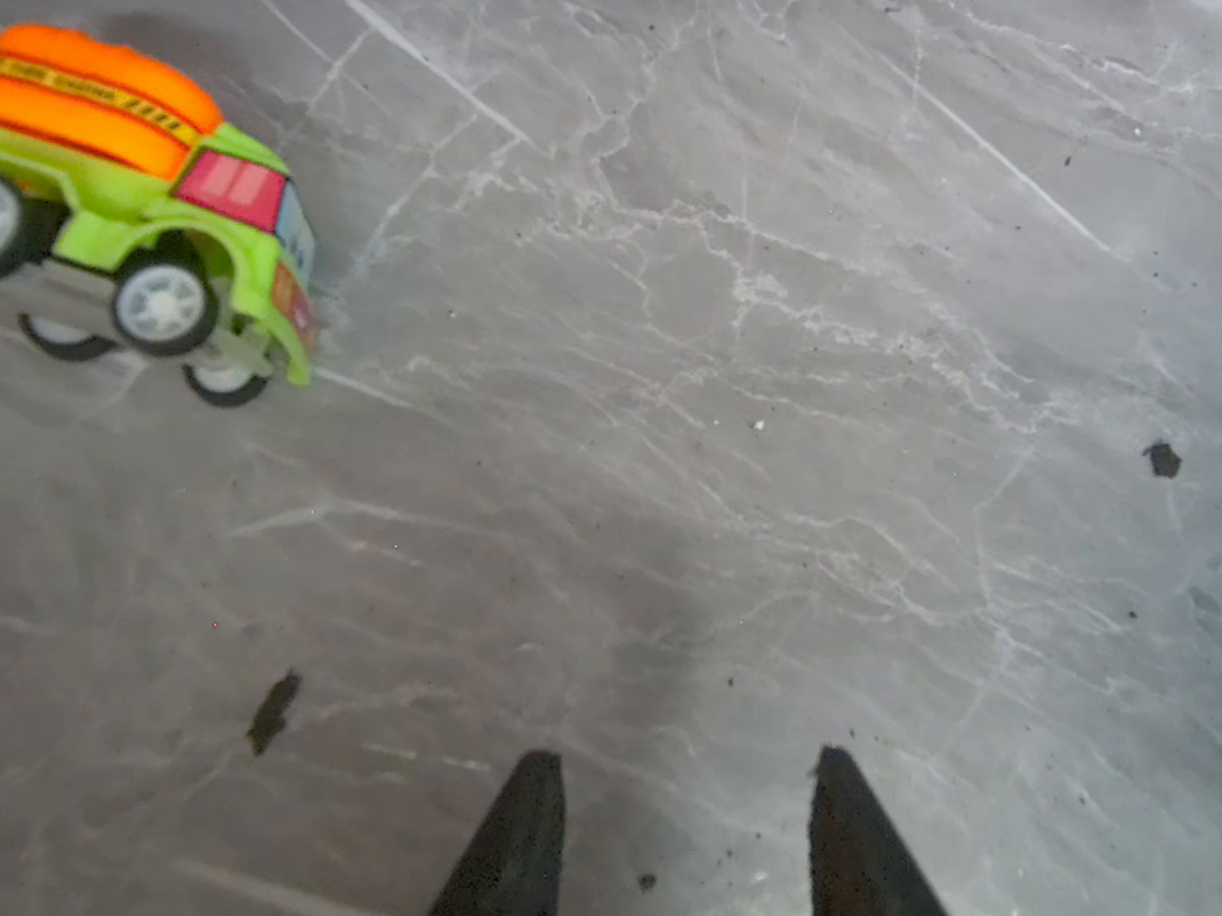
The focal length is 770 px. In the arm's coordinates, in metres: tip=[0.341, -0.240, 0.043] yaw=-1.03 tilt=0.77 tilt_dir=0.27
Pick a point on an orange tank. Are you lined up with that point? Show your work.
Orange tank: pixel (87, 99)
Where the gripper would land if lowered straight down: (632, 751)
Offset right in the picture ≈ -0.078 m
Offset up in the picture ≈ 0.080 m
Picture right, in the arm's axes = (cos(yaw), sin(yaw)) = (cos(-1.03), sin(-1.03)) = (0.515, -0.857)
Picture up, in the arm's axes = (-sin(yaw), cos(yaw)) = (0.857, 0.515)
Move = offset right * picture right + offset up * picture up = -0.078 * (0.515, -0.857) + 0.080 * (0.857, 0.515) = (0.028, 0.108) m
Goal = tip + move = (0.341, -0.240) + (0.028, 0.108) = (0.369, -0.132) m
Distance to move = sqrt(0.028^2 + 0.108^2) = 0.112 m
Lined up (within 0.02 m)? 0.112 >= 0.02, so no
